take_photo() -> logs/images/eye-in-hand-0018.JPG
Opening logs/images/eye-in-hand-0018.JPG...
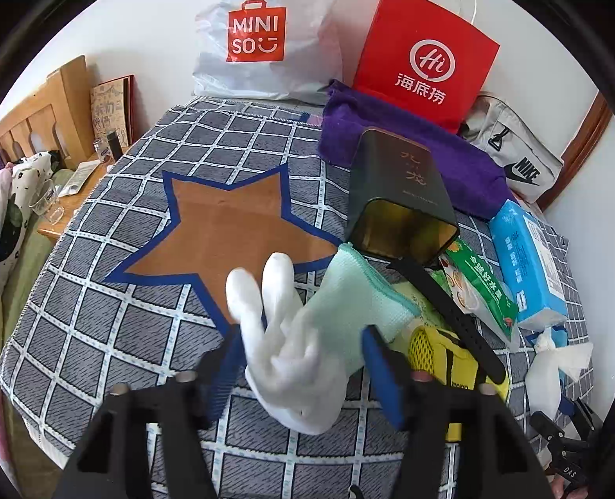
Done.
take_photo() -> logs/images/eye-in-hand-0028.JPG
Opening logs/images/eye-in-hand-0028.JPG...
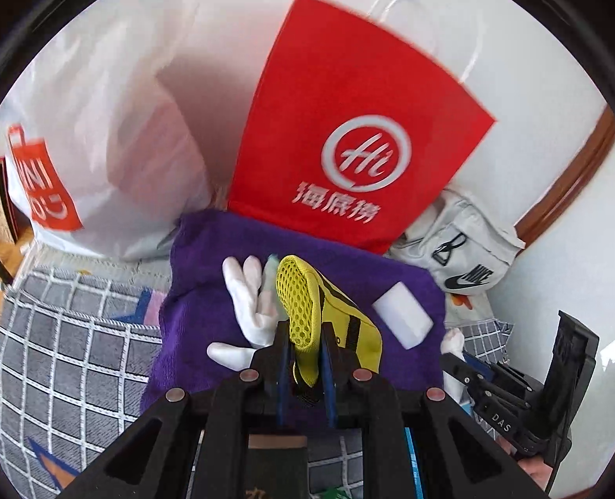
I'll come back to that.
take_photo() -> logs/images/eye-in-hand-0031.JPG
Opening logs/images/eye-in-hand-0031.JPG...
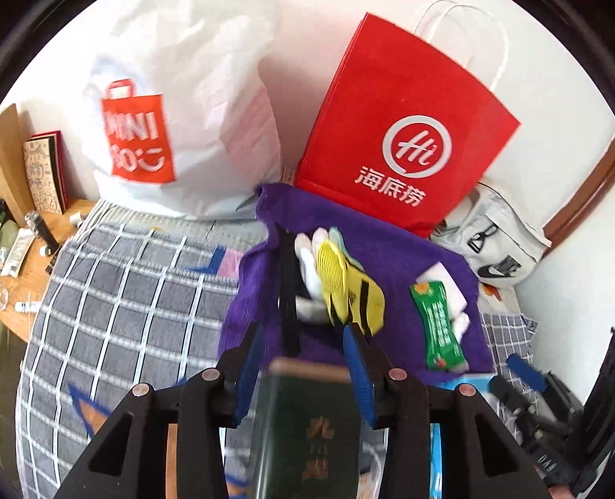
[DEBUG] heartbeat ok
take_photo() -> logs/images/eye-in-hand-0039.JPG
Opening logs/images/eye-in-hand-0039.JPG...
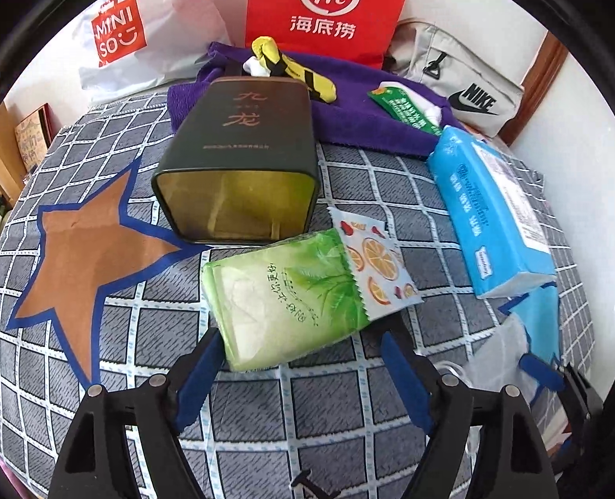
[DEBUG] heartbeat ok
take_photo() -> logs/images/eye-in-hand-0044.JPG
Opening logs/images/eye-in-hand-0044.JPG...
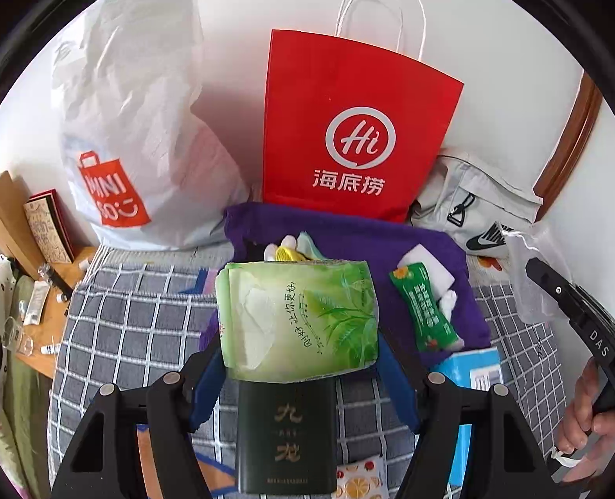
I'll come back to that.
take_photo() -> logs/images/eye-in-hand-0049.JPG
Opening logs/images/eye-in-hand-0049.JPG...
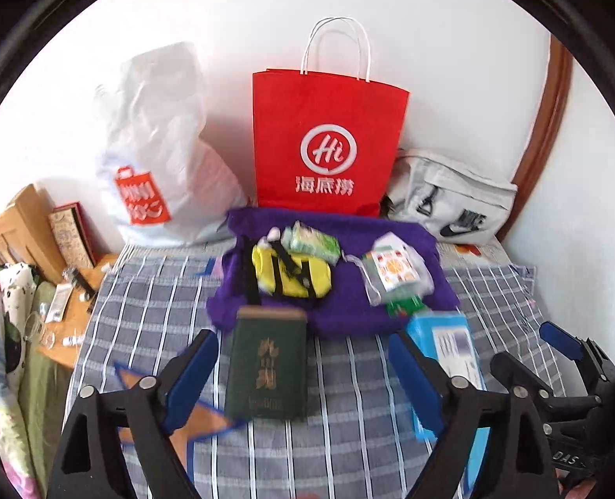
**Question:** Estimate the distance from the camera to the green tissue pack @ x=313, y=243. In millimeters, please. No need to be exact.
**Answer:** 353

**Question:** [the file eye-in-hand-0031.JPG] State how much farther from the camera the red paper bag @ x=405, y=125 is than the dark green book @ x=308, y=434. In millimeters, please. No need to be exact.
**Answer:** 94

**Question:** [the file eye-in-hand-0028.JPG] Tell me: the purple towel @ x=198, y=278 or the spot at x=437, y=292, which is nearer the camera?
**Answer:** purple towel @ x=198, y=278

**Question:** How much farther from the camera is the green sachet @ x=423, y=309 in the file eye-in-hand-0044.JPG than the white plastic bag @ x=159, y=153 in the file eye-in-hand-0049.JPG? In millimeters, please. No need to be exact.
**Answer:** 44

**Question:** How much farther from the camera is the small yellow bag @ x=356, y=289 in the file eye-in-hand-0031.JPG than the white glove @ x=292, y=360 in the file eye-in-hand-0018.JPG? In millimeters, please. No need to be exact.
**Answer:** 140

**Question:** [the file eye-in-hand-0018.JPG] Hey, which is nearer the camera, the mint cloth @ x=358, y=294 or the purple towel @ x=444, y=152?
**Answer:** mint cloth

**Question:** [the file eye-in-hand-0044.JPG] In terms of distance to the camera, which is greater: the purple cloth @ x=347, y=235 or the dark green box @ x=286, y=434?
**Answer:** purple cloth

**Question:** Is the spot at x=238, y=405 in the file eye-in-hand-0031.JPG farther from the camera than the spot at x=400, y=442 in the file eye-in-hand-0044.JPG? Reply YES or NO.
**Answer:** NO

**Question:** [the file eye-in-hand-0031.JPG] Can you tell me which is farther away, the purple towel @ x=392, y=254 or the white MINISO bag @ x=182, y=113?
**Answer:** purple towel

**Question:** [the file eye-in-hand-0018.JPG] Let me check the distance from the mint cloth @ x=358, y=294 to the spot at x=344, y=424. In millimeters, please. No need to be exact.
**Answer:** 84

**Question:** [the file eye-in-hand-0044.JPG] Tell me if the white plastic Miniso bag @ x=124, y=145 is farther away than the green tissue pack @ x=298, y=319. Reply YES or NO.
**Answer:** YES

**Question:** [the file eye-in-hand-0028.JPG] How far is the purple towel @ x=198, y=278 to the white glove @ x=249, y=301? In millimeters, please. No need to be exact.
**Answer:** 52

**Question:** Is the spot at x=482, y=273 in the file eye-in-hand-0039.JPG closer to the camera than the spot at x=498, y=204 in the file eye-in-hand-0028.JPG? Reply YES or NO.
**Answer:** YES

